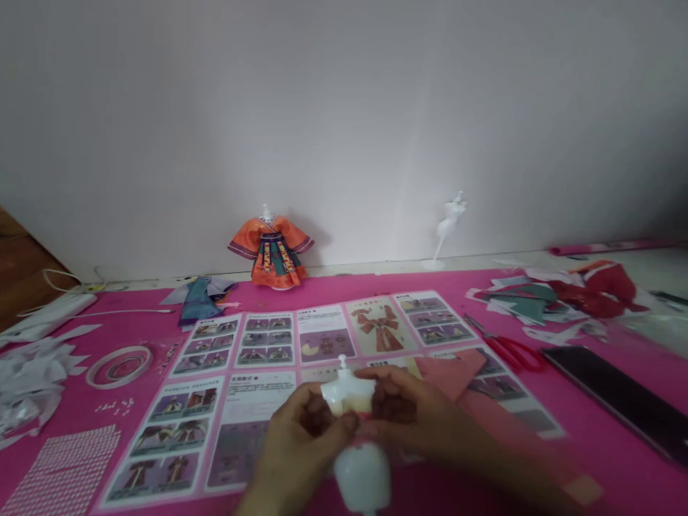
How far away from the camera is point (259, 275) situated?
0.51m

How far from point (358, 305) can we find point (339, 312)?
0.04m

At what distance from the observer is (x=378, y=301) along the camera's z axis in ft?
1.55

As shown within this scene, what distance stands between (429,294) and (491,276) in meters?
0.24

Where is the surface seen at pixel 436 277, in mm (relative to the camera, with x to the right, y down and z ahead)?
(243, 70, 622)

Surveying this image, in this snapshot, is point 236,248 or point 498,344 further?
point 236,248

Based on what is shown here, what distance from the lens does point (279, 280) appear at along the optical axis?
0.51 metres

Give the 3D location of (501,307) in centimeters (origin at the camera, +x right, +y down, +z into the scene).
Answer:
(32.1, 13.5, 49.3)

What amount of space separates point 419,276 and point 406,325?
0.788ft

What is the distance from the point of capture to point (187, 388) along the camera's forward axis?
0.30 meters

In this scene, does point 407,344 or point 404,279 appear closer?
point 407,344

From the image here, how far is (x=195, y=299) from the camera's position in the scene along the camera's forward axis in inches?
18.45

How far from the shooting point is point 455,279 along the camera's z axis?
61.2 centimetres

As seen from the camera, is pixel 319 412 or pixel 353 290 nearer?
pixel 319 412

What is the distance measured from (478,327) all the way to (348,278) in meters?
0.30

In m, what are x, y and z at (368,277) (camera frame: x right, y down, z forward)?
(0.065, 0.072, 0.613)

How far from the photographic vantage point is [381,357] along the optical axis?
371mm

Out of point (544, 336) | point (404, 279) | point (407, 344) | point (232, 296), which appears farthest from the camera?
point (404, 279)

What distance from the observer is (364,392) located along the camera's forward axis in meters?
0.23

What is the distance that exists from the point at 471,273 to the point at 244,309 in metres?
0.59

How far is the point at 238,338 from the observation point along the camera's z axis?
378mm

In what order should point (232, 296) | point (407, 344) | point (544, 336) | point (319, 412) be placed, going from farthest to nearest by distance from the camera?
point (232, 296)
point (544, 336)
point (407, 344)
point (319, 412)

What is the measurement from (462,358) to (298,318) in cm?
29.0
